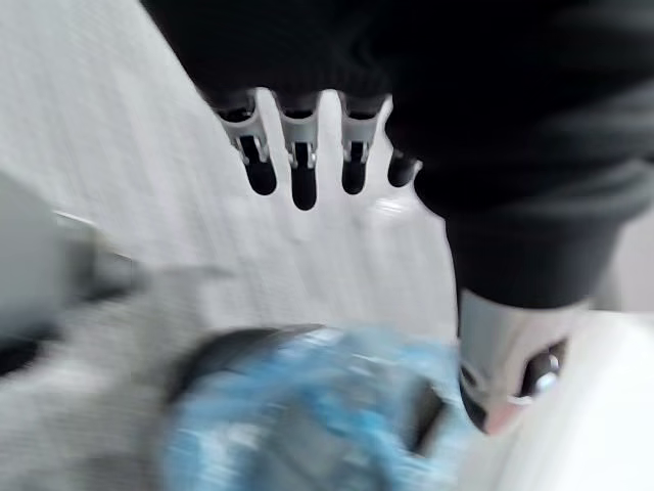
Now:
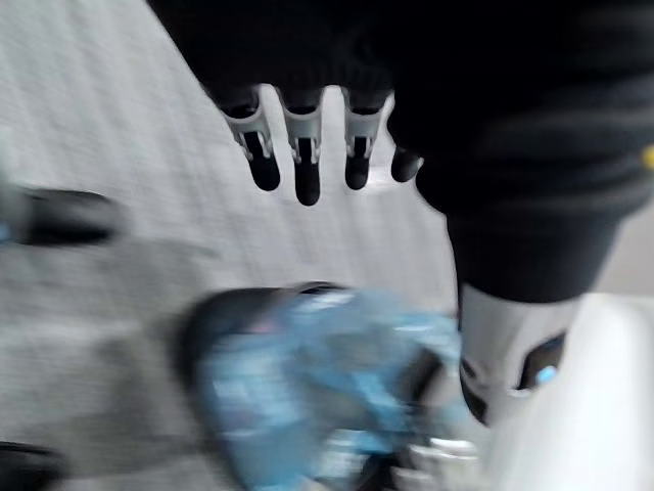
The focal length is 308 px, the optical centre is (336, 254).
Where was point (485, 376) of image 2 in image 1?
on the gripper
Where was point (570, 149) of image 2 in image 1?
on the gripper
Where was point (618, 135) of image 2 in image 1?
on the gripper
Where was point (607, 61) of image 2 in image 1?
on the gripper
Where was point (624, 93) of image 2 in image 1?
on the gripper
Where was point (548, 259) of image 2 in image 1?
on the gripper
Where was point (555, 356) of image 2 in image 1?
on the gripper
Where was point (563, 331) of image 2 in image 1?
on the gripper
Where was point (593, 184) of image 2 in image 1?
on the gripper
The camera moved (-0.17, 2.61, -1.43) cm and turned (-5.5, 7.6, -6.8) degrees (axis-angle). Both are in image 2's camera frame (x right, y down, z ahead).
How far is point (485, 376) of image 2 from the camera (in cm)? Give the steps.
In image 1: it moves with the camera, so can't triangulate
Depth ≈ 7.7 cm
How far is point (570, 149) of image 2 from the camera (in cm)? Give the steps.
In image 1: it moves with the camera, so can't triangulate
Depth ≈ 4.5 cm
